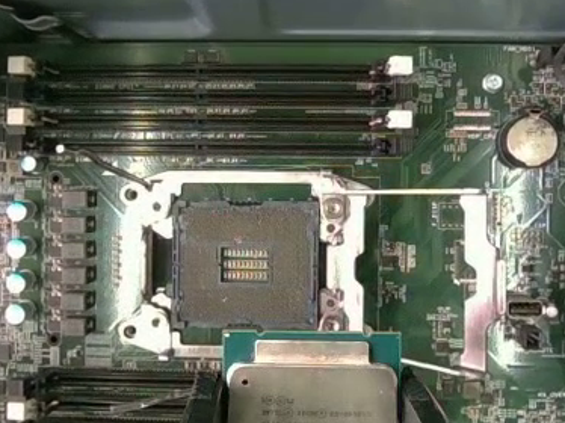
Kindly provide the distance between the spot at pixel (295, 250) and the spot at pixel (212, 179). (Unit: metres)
0.045 m
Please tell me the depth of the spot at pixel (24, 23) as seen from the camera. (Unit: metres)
Roughly 0.227 m.
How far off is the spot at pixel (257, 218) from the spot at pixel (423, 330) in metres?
About 0.082 m, straight-line.
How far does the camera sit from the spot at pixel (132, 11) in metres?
0.219 m, roughly.
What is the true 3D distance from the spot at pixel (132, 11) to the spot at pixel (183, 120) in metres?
Around 0.048 m.
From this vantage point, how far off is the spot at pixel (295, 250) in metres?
Estimated at 0.243 m.
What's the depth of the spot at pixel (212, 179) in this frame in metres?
The camera is 0.246 m from the spot at pixel (212, 179).
